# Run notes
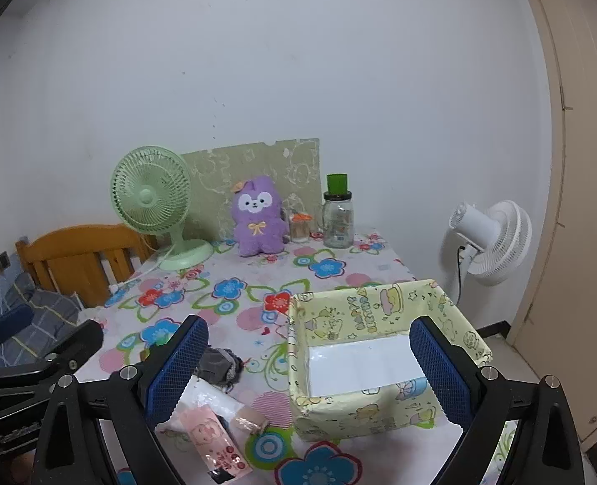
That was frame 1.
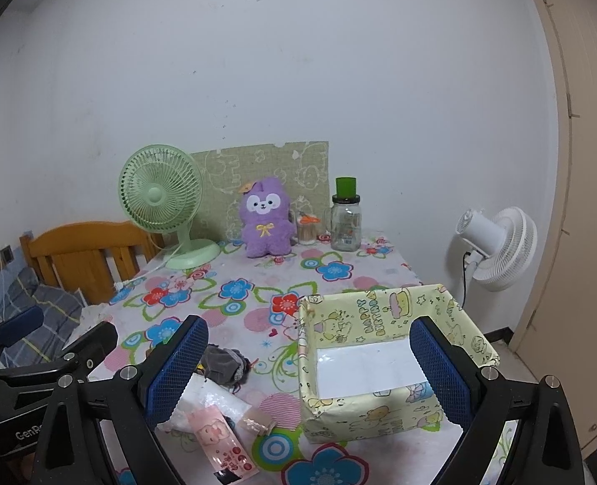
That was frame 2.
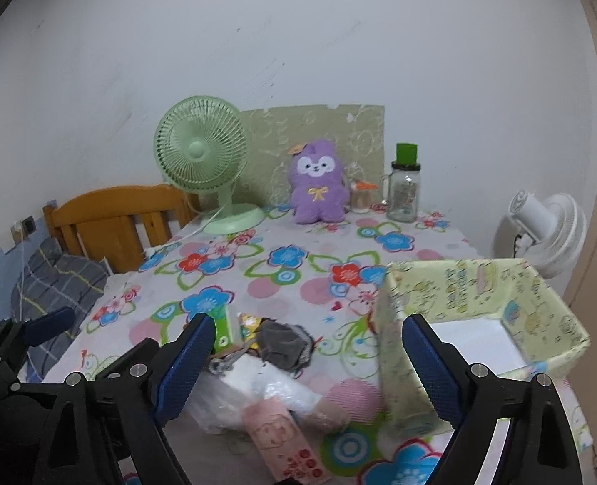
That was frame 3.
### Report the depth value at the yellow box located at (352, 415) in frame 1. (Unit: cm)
About 17.2 cm

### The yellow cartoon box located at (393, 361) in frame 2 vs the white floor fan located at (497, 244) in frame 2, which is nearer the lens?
The yellow cartoon box

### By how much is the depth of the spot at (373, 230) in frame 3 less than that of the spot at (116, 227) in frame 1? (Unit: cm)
16.1 cm

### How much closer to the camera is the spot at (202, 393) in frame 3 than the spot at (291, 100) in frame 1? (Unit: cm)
43.5 cm

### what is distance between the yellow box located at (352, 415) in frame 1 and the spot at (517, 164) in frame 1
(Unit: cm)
About 109.1 cm

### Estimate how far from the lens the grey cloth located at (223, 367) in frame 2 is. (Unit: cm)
About 27.1 cm

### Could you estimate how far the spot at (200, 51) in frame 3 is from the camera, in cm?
About 55.3 cm

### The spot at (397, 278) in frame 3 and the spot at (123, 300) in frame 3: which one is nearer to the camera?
The spot at (397, 278) in frame 3

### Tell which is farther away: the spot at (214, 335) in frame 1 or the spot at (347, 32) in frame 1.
The spot at (347, 32) in frame 1

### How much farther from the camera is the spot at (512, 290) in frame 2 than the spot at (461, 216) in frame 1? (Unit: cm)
27.8 cm

